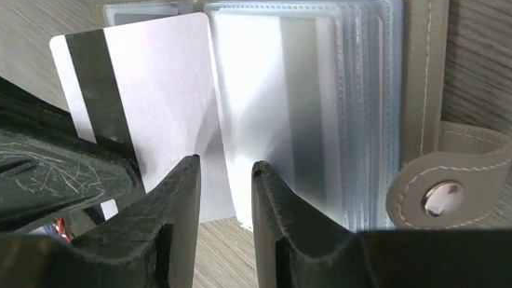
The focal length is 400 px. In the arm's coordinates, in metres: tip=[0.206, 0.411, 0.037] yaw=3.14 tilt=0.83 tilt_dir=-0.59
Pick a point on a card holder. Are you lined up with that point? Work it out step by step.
Card holder: at (455, 156)
Spot straight below the gripper: (237, 159)
Gap right in the picture ≈ 0.073 m
Gap up in the picture ≈ 0.035 m
Picture right, in the arm's axes = (cos(yaw), sin(yaw)) = (cos(3.14), sin(3.14)) = (-1.000, 0.002)
Picture up, in the arm's axes = (-sin(yaw), cos(yaw)) = (-0.002, -1.000)
Move = gap right * picture right + gap up * picture up = 0.073 * (-1.000, 0.002) + 0.035 * (-0.002, -1.000) = (-0.073, -0.035) m
Target = tip + move = (0.206, 0.411) + (-0.073, -0.035) = (0.133, 0.376) m
Distance to move = sqrt((-0.073)^2 + (-0.035)^2) = 0.081 m
Lined up (within 0.02 m)? 0.081 >= 0.02, so no
